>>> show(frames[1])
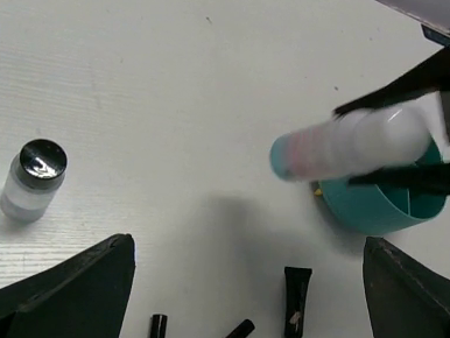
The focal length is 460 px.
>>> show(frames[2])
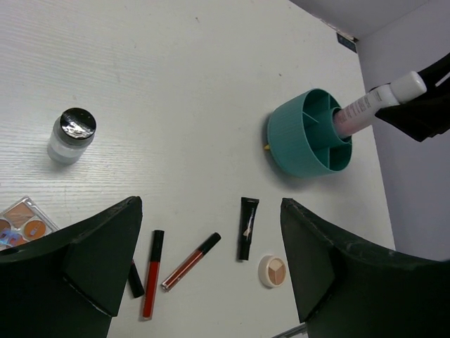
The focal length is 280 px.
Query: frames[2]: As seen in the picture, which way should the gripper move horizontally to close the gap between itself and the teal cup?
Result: Right.
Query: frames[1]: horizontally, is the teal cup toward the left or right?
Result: Right.
